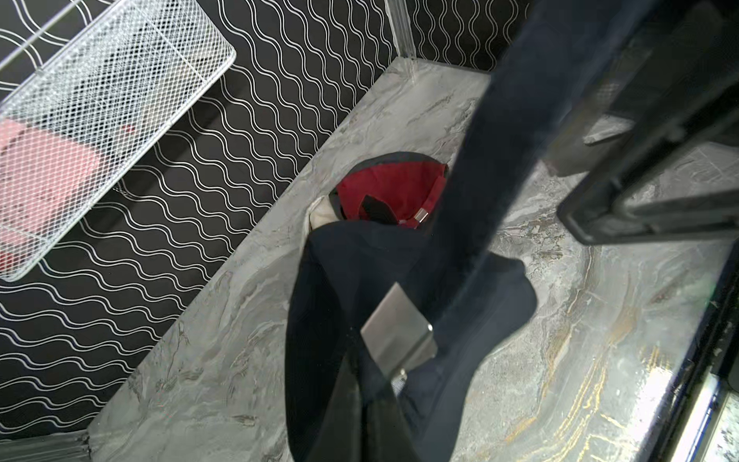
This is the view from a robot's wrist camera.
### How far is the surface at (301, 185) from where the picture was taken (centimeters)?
Approximately 64 centimeters

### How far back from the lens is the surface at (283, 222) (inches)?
Approximately 24 inches

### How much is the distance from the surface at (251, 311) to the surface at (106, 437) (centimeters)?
Approximately 38 centimeters

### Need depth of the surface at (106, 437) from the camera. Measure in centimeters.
Approximately 54 centimeters

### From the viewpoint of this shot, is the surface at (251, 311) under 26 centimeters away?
No

